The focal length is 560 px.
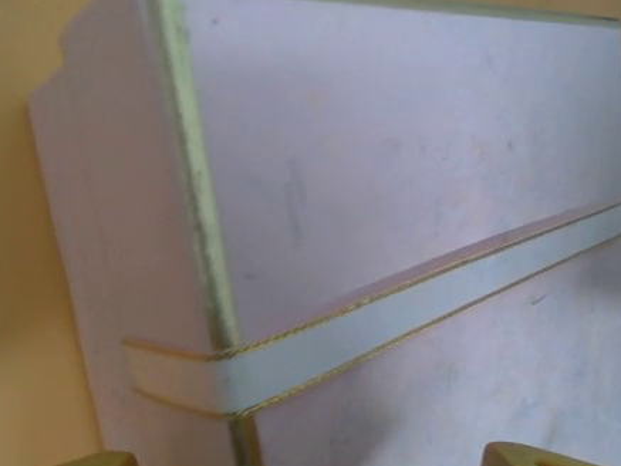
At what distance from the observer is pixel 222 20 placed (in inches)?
3.05

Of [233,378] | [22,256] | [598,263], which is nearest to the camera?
[233,378]

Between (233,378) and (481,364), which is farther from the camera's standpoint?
(481,364)

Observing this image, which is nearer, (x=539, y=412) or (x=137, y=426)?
(x=137, y=426)

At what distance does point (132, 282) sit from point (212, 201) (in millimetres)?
28

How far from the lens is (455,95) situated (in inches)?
4.38

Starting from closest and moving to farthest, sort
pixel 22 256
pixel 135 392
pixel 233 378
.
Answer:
pixel 233 378, pixel 135 392, pixel 22 256

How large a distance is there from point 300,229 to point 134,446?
0.061 meters

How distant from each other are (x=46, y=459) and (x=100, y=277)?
0.169 feet

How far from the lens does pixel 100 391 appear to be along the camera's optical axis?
120 millimetres

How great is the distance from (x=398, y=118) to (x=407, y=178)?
0.035 feet

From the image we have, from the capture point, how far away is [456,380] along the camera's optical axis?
0.110 meters

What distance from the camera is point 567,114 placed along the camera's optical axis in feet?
0.463

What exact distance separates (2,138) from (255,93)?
0.235 feet

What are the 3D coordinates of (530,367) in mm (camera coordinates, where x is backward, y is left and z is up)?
(-129, -52, -32)

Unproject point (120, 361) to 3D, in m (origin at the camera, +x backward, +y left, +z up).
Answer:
(-0.106, 0.037, -0.025)

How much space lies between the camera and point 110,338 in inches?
4.26

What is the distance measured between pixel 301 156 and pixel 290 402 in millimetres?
37

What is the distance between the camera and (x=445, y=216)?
0.108 m

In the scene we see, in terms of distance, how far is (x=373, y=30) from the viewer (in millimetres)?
96

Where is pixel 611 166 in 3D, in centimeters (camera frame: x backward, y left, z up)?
(-15.8, -8.5, 1.9)

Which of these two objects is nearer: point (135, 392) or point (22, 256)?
point (135, 392)

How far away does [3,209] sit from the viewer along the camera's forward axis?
120 mm
